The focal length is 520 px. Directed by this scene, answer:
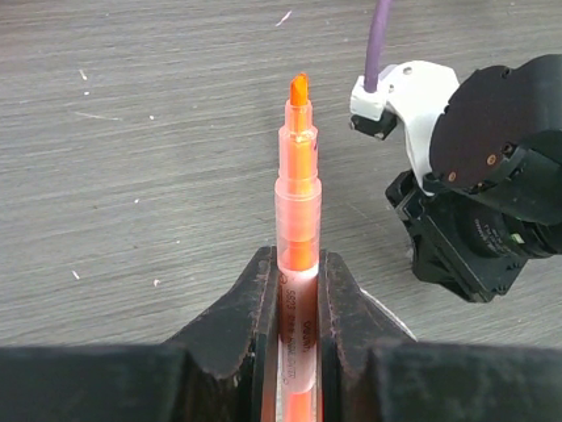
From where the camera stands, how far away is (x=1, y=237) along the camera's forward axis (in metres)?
0.37

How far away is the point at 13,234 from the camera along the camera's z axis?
376 millimetres

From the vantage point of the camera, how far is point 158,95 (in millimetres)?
430

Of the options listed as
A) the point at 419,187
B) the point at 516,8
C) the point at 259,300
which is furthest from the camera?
the point at 516,8

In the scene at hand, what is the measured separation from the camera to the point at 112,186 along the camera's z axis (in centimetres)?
39.9

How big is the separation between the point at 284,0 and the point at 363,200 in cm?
20.8

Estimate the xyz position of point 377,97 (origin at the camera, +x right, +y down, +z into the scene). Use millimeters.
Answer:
(56, -66, 297)

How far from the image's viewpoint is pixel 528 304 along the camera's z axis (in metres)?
0.43

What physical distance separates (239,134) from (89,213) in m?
0.13

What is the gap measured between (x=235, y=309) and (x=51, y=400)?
0.07 metres

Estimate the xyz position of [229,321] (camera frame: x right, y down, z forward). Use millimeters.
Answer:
(-9, 20, 93)

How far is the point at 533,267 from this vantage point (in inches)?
17.25

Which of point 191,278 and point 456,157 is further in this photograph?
point 191,278

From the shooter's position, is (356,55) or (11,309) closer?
(11,309)

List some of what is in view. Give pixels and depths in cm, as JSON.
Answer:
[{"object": "uncapped orange pen", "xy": [298, 193], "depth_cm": 10.9}]

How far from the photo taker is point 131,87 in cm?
42.9

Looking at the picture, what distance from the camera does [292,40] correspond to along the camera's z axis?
0.47 m

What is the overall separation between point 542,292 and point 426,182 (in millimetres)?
216
